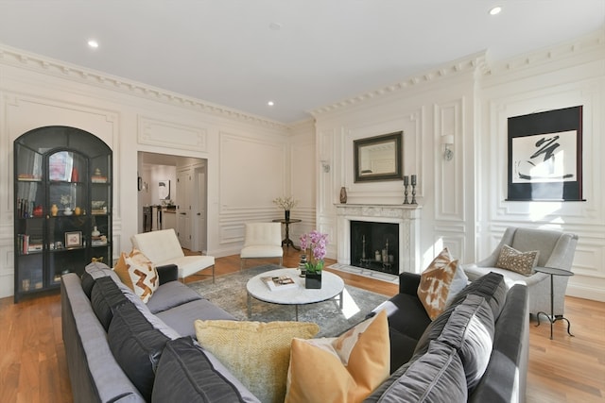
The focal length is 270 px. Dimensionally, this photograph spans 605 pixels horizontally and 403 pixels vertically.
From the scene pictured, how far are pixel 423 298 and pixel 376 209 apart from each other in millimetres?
2540

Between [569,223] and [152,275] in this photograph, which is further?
[569,223]

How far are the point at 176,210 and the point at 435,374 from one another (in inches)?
275

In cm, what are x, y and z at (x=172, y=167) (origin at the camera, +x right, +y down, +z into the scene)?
(-423, -111, 866)

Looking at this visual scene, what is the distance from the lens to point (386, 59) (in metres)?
3.49

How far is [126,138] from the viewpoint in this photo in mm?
4188

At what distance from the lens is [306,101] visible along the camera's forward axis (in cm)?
493

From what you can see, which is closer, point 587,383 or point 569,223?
point 587,383

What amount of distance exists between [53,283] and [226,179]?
121 inches

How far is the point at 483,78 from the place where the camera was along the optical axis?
3762mm

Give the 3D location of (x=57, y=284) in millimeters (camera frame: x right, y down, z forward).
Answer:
(-3136, 1063, 3406)

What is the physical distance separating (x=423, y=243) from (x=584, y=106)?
2.48 meters

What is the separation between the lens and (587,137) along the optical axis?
3107 mm

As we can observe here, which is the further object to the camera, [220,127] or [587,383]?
[220,127]

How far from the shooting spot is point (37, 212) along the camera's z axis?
329 centimetres

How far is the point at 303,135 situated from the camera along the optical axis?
6293 millimetres

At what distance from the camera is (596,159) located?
305cm

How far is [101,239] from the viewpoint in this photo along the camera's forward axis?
3727 mm

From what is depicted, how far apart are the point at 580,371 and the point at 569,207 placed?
2.11 metres

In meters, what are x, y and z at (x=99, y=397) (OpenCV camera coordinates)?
(-0.57, 0.55, 0.75)

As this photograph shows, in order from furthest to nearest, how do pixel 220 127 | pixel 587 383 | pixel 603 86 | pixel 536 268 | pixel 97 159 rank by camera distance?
pixel 220 127
pixel 97 159
pixel 603 86
pixel 536 268
pixel 587 383

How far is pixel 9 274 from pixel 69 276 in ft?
7.83

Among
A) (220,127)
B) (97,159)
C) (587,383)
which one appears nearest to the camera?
(587,383)
